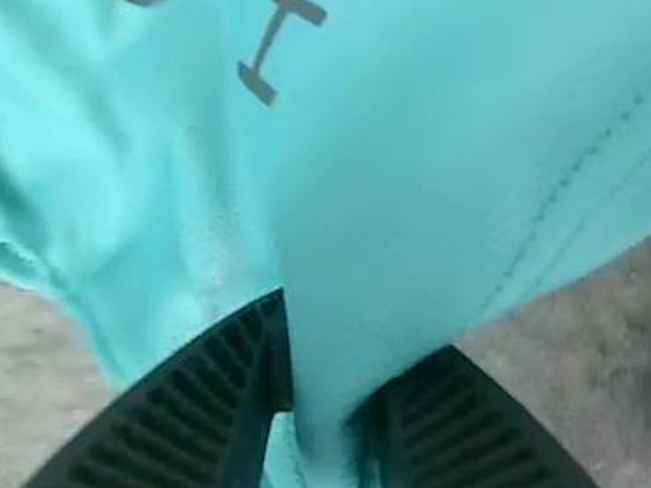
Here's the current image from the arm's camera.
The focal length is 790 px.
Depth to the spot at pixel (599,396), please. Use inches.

Roughly 9.3 inches.

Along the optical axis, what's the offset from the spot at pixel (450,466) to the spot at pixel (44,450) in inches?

Around 6.4 inches, I think.

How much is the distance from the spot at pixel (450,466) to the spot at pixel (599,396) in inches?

Straight line: 6.3 inches.

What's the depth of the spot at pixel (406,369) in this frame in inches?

4.5 inches or so.

